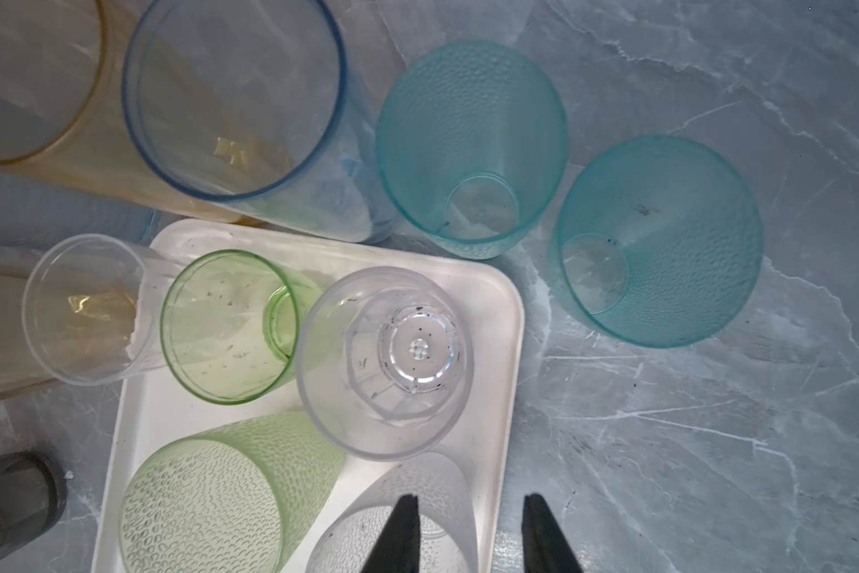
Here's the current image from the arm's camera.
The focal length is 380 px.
If only the right half of the picture were kept, would the part of the tray at (160, 413) be cropped out?
[1] no
[2] yes
=> 2
To put the teal tumbler at (480, 192) on the opposite side of the pale green dimpled tumbler at (227, 495) in the camera's view, should it be moved left or right?
[1] right
[2] left
=> 2
If a robot asked for the leftmost of the pale green dimpled tumbler at (227, 495) and the teal tumbler at (480, 192) picked the pale green dimpled tumbler at (227, 495), did it make a mistake?
[1] no
[2] yes
=> 1
Imagine walking toward the camera from a point far beyond both objects along its line of sight. Which would you reach first, the teal tumbler at (480, 192) or the pale green dimpled tumbler at (227, 495)?
[1] the teal tumbler
[2] the pale green dimpled tumbler
=> 1
To drag a selection box from the center of the pale green dimpled tumbler at (227, 495) to the center of the teal tumbler at (480, 192) in top-origin pixel coordinates, would the y displacement be negative or positive?
[1] positive
[2] negative
=> 2
Which direction should the teal tumbler at (480, 192) be pushed, toward the camera or away from the camera, so it ends up the same distance from the lens as the pale green dimpled tumbler at (227, 495)?
[1] toward the camera
[2] away from the camera
=> 1
